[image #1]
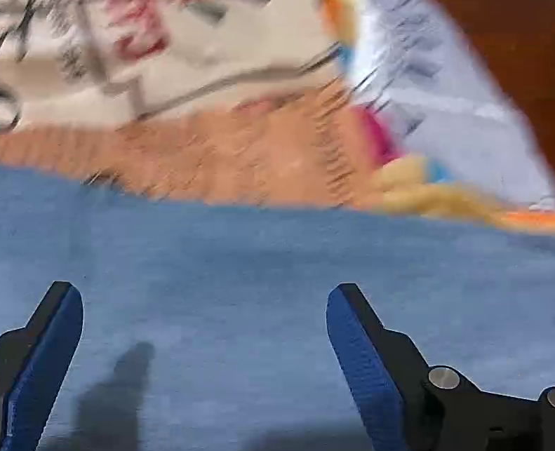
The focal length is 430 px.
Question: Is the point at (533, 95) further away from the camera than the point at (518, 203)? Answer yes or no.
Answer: yes

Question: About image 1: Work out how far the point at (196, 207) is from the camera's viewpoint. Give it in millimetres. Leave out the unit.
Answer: 200

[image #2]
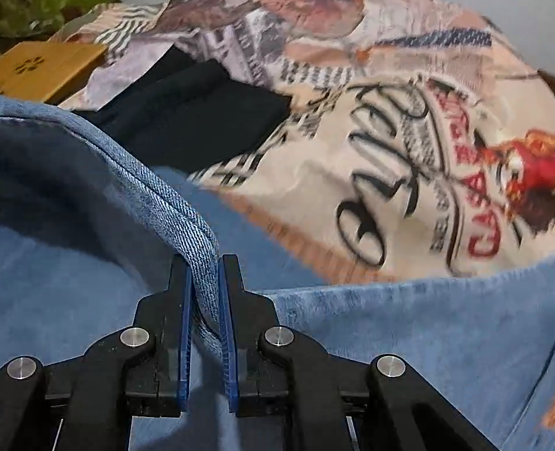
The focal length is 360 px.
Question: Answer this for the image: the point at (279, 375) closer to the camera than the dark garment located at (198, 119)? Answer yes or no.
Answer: yes

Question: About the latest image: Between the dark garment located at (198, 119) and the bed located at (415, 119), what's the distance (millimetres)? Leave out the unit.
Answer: 287

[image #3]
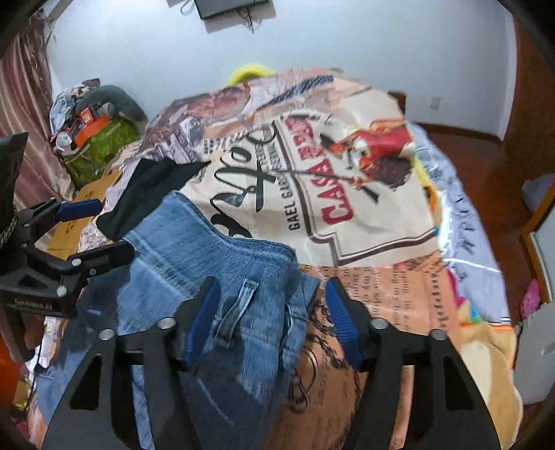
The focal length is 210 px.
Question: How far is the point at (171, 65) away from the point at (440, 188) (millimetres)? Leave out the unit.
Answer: 1576

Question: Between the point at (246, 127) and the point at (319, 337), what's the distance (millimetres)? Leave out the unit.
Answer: 490

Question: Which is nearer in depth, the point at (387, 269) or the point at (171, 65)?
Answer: point at (387, 269)

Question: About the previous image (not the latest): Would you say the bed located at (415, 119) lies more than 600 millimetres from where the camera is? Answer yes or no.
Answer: no

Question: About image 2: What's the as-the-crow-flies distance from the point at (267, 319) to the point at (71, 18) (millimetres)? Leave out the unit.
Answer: 1248

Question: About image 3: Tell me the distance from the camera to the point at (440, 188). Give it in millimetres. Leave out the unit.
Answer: 247

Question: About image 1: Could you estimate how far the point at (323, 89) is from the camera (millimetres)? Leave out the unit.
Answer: 281

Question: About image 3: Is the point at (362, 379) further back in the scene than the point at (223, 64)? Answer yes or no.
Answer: no

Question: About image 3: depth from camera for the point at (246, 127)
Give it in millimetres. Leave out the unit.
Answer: 494

